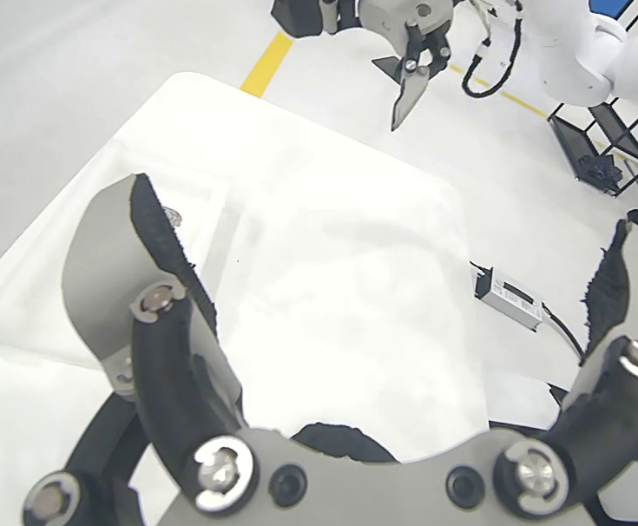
Q: Is the separation between the surface at (399, 259) and the camera under 300 millimeters? True or false?
A: False
Q: Is the separation between the surface at (170, 328) and the camera under 140 millimeters? True or false?
A: True
Q: Is the separation between the surface at (163, 292) and the camera under 40 millimeters? True or false?
A: False
Q: Is the separation between the surface at (23, 223) and the camera under 500 millimeters? True or false?
A: False
Q: Is the separation between the surface at (58, 79) and the camera under 2300 millimeters? True or false?
A: True
Q: Is the separation between the surface at (247, 133) and the camera under 320 millimeters? True or false?
A: False
